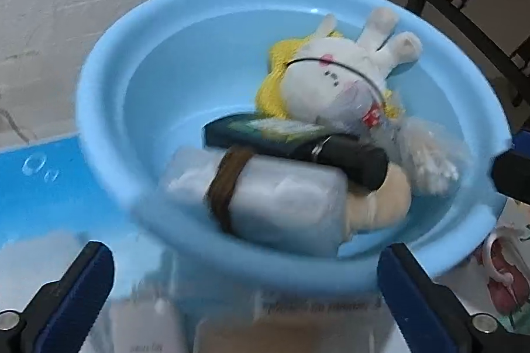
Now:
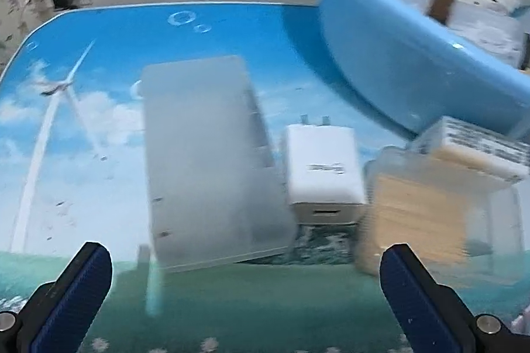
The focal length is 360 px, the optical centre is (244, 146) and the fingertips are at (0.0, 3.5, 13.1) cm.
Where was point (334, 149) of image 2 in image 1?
[153, 328]
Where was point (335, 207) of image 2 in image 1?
out of view
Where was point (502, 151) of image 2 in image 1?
[339, 304]
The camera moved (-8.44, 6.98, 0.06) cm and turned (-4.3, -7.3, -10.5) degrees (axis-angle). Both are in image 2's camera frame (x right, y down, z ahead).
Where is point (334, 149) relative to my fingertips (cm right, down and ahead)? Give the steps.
In image 1: (153, 328)
Lens distortion: too large to triangulate
Depth: about 17.3 cm
Right of the camera = (x - centre x) * depth / focal length = (334 - 244) * 17.3 / 360 = 4.3 cm
Down from the camera = (y - centre y) * depth / focal length = (149 - 146) * 17.3 / 360 = 0.1 cm
Offset = (right, down, depth) - fingertips = (4.3, 0.1, 17.3) - (0.0, 3.5, 13.1) = (4.3, -3.4, 4.2) cm
Between the fingers? no
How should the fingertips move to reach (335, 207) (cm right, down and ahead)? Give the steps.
In image 1: out of view, so can't triangulate
Depth: about 16.0 cm
Right of the camera: about 4.2 cm
Down from the camera: about 2.8 cm
Offset = (right, down, depth) - fingertips = (4.2, 2.8, 16.0) - (0.0, 3.5, 13.1) = (4.2, -0.7, 2.9) cm
Between the fingers? no
